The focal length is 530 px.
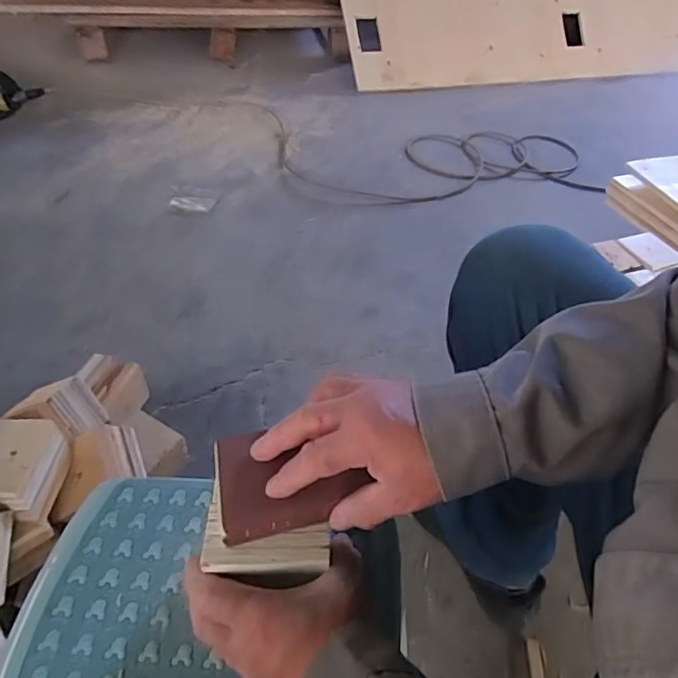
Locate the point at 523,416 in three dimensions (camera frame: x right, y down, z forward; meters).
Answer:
(0.123, 0.050, 0.341)

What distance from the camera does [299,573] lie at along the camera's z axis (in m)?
0.419

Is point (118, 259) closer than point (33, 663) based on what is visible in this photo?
No

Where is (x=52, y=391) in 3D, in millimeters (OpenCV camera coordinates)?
(-408, 72, 822)

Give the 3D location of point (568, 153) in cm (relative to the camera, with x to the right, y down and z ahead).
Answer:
(77.4, -62.6, 164.8)

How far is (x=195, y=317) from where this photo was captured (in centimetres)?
112.1

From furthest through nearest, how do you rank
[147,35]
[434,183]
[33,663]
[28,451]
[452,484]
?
[147,35]
[434,183]
[28,451]
[33,663]
[452,484]

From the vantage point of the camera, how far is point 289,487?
381 mm

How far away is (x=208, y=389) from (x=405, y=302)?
437mm

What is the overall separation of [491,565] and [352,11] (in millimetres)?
1979

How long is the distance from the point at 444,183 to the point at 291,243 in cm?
51.4

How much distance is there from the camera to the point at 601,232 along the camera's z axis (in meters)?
1.333

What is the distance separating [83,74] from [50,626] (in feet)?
6.772

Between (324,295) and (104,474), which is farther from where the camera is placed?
(324,295)

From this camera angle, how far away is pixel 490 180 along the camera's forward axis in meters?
1.508

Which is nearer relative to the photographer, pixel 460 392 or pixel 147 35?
pixel 460 392

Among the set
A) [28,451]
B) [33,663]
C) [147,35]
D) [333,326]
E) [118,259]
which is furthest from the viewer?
[147,35]

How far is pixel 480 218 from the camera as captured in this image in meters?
1.332

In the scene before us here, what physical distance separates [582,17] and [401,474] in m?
2.419

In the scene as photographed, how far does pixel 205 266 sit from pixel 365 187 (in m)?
0.505

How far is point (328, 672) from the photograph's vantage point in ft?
1.129

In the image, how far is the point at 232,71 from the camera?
1999 mm

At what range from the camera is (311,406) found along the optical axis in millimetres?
397
